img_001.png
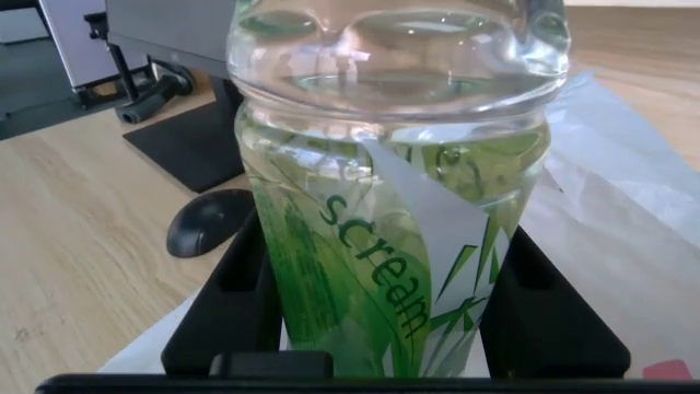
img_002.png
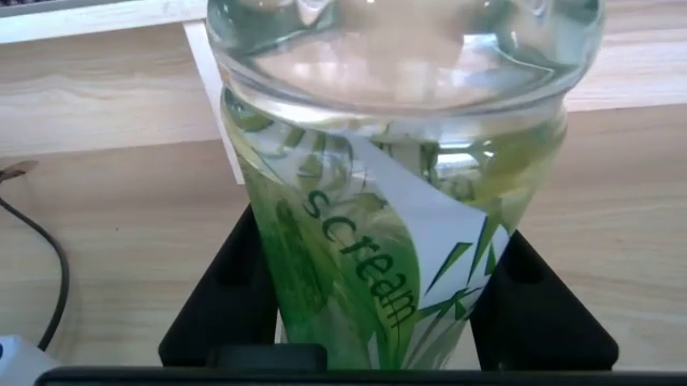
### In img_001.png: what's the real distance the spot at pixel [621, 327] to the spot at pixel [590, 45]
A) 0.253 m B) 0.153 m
A)

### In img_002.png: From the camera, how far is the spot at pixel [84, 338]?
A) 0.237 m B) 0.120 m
A)

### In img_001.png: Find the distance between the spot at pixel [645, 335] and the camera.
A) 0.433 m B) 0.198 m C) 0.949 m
B)

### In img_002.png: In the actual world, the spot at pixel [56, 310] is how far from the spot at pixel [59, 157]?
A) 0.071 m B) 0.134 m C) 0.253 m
C)

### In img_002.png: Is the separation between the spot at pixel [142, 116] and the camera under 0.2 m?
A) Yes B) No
B)

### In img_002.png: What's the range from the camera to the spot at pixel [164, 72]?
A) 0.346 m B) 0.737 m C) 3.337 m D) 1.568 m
A)

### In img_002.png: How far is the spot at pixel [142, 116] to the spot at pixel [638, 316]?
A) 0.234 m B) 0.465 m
B)

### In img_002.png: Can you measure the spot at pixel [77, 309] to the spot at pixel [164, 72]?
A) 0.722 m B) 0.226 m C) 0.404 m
B)

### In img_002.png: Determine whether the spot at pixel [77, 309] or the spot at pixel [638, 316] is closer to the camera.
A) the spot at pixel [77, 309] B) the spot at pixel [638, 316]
B)

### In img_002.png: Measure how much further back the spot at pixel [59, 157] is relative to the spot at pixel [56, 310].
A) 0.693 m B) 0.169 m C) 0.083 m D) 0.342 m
B)

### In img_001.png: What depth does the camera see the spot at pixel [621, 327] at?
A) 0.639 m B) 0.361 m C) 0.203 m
C)

